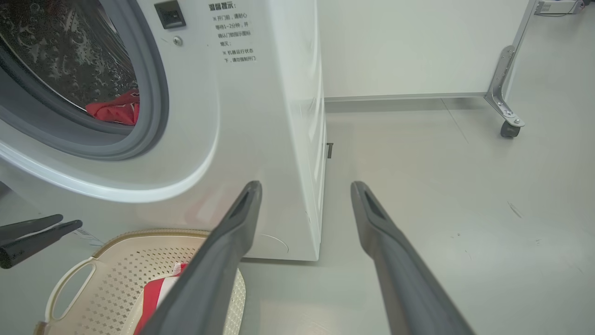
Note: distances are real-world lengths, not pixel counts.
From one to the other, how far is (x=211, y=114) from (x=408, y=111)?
84.2 cm

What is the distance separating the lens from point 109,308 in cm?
42.2

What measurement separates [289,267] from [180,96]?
0.39m

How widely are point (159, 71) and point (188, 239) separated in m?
0.30

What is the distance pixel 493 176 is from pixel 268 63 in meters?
0.69

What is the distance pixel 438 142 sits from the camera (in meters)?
0.73

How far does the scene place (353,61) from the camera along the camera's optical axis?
74.5cm

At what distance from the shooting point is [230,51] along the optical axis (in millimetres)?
201

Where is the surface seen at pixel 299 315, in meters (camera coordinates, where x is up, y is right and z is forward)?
(-0.250, 0.004, 0.428)

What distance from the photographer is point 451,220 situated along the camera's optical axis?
52.4cm

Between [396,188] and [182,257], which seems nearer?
[182,257]

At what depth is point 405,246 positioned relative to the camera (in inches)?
2.94

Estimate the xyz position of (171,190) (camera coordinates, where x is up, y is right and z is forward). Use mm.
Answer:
(-10, -198, 356)

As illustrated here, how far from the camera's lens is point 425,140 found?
742mm

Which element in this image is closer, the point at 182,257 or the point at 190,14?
the point at 190,14

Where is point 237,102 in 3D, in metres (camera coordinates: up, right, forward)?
(0.085, -0.061, 0.233)

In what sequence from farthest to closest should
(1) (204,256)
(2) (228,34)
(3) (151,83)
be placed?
(3) (151,83)
(2) (228,34)
(1) (204,256)

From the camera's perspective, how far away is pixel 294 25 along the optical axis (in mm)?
261

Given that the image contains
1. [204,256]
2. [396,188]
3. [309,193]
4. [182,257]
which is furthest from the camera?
[396,188]

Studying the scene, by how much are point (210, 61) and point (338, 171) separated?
20.94 inches

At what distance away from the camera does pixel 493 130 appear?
72.4cm

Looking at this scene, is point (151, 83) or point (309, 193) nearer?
point (151, 83)

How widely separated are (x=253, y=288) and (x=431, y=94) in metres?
0.84
